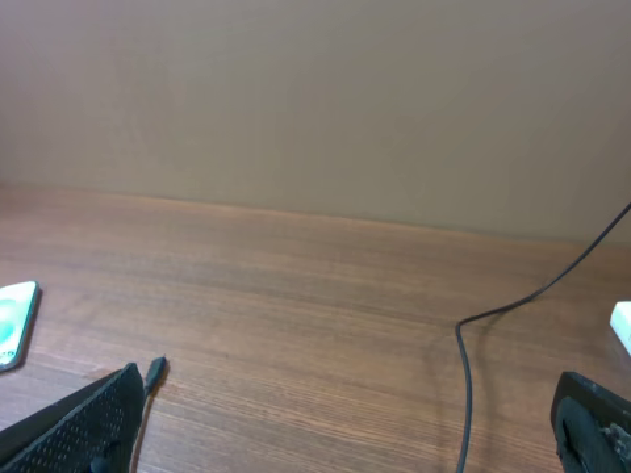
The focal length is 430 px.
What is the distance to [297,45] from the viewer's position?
0.57 metres

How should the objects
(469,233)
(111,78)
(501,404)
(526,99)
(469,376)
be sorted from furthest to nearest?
1. (111,78)
2. (469,233)
3. (526,99)
4. (469,376)
5. (501,404)

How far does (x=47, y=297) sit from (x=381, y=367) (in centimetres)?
37.2

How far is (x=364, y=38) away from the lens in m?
0.54

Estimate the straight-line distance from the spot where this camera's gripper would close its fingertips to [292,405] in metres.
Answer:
0.25

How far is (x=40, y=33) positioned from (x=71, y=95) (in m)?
0.10

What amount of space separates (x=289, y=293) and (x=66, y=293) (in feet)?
0.82

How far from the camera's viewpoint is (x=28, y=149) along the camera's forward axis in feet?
2.69

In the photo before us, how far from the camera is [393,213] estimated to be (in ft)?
2.07

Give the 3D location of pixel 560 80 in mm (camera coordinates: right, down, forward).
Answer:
(293, -186, 483)

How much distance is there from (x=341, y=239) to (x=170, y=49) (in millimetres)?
376

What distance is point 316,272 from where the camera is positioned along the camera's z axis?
51.0 cm

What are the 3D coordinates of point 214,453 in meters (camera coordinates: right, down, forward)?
(-0.067, 0.147, 0.294)

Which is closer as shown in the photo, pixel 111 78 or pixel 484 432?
pixel 484 432

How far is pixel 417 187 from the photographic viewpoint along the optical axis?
1.975ft

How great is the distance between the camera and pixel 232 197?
2.353ft

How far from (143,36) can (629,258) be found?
736mm

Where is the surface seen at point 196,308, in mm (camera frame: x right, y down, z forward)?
(-123, 75, 455)

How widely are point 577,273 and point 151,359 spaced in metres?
0.47

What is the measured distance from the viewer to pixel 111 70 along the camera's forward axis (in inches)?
27.04

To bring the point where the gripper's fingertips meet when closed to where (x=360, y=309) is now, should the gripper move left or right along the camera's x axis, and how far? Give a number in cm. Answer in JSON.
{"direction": "right", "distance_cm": 4.1}

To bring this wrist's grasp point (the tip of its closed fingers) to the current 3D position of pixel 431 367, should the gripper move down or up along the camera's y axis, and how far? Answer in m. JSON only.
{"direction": "down", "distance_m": 0.077}

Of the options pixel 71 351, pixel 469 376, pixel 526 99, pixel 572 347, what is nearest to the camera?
pixel 469 376

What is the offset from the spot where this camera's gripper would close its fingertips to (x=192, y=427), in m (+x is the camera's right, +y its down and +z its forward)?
(-0.095, 0.104, 0.221)

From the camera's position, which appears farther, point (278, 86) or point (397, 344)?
point (278, 86)

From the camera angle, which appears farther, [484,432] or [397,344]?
[397,344]

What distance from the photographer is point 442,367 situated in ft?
1.17
